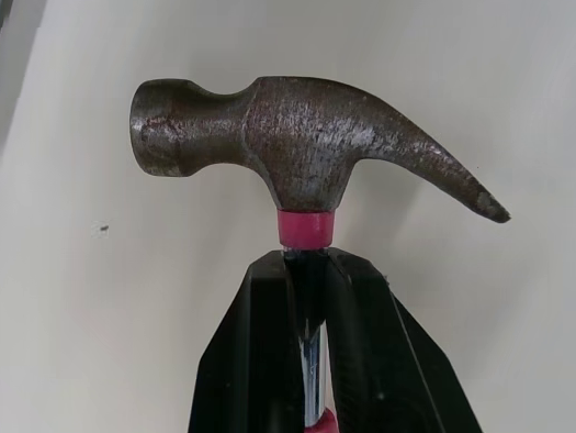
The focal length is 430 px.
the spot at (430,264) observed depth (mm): 128
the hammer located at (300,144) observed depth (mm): 85
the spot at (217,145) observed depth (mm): 89
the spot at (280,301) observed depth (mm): 73
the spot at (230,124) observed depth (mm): 87
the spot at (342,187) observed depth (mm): 91
